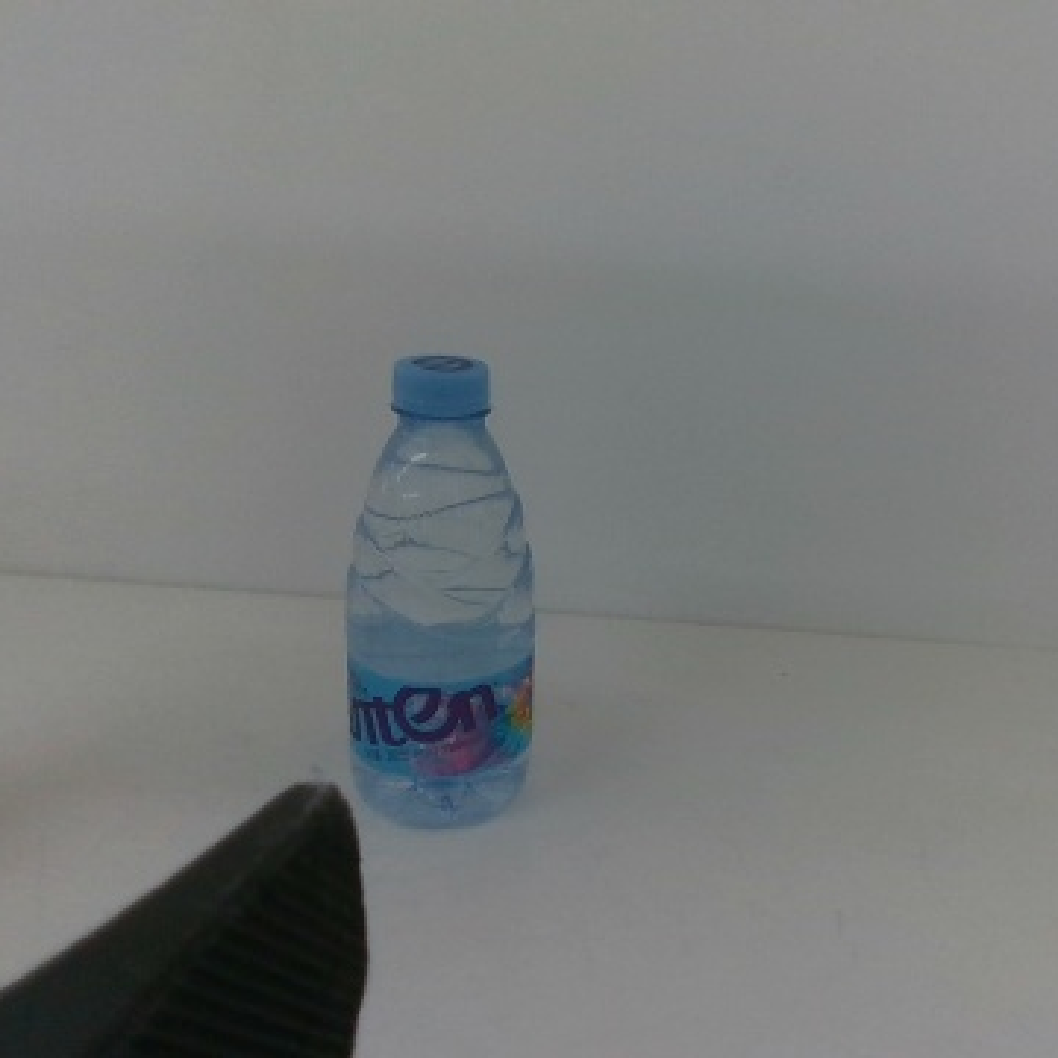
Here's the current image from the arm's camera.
Query: Is the bottle @ (x=442, y=618) more than 110 millimeters wide, edge to edge?
Result: no
Query: If you measured the bottle @ (x=442, y=618) with a tape, what would you get along its longest side? A rough figure will do.
Result: 164 millimeters
Query: the depth at the bottle @ (x=442, y=618)? A rough figure will do.
Result: 447 millimeters
Query: The blue cap @ (x=442, y=383) and the bottle @ (x=442, y=618): distance? A rough figure will do.
Result: 79 millimeters
Query: What distance is the blue cap @ (x=442, y=383) from the camera at? A rough figure will do.
Result: 433 millimeters
